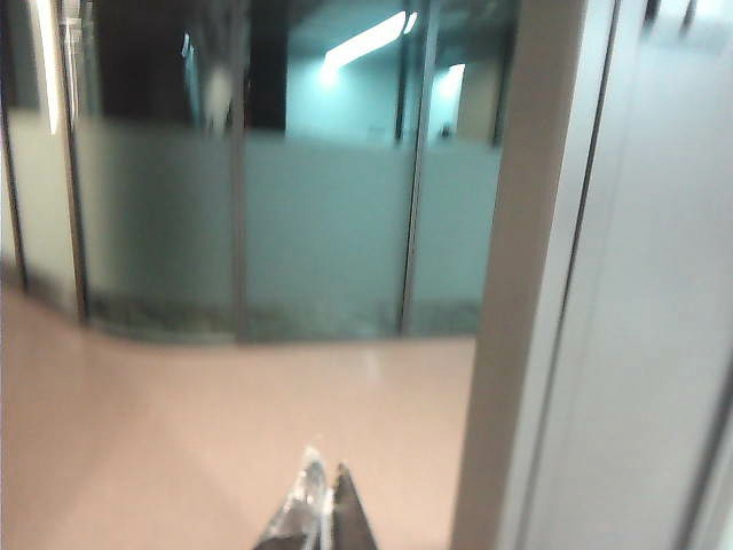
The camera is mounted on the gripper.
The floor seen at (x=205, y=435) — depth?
79.1 in

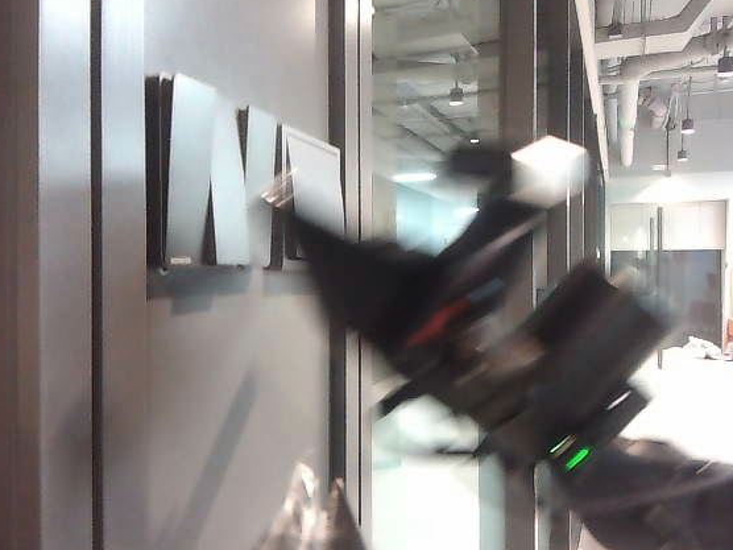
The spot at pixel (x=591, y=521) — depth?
11.6 in

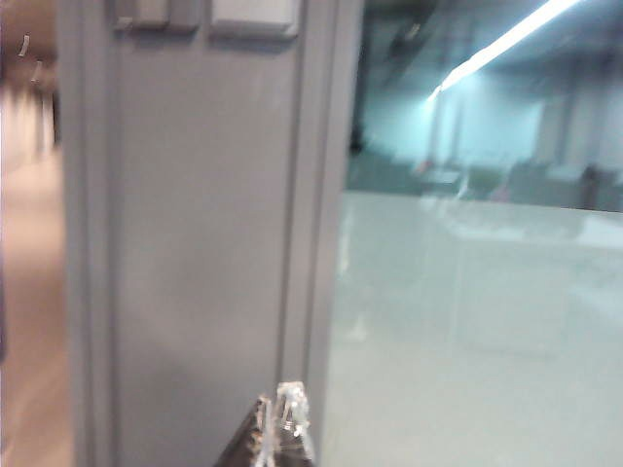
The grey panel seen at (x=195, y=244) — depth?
19.6 in

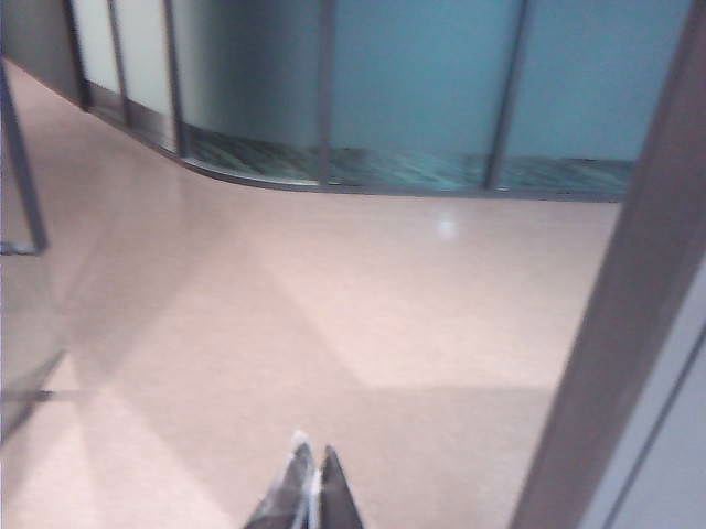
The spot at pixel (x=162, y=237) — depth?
81.7 in

